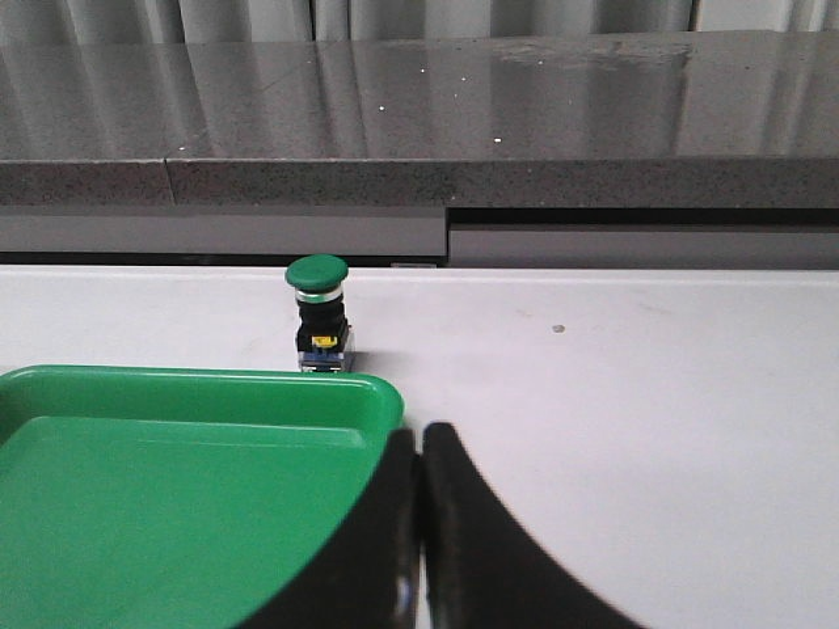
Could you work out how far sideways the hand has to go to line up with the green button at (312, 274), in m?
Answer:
0.067 m to the left or so.
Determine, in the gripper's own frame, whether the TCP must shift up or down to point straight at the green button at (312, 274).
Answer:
Shift down.
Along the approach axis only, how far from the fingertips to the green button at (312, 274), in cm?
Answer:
26.9 cm along the approach axis.
